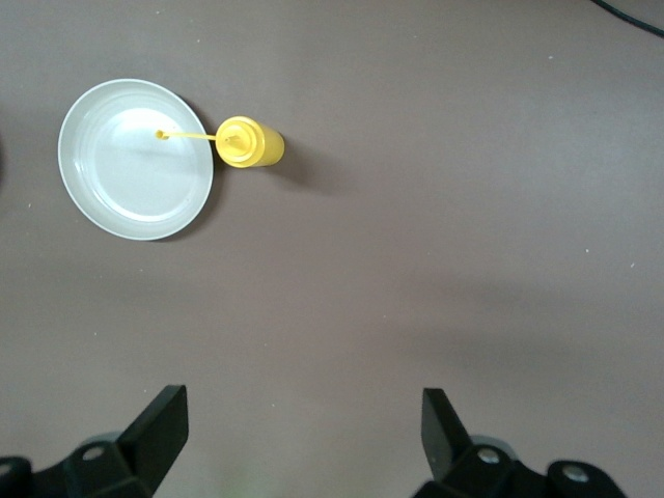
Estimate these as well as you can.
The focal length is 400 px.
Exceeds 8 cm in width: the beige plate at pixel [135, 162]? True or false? true
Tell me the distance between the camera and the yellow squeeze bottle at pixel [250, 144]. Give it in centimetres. 36.9
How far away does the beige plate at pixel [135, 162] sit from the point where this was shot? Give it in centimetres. 52.0
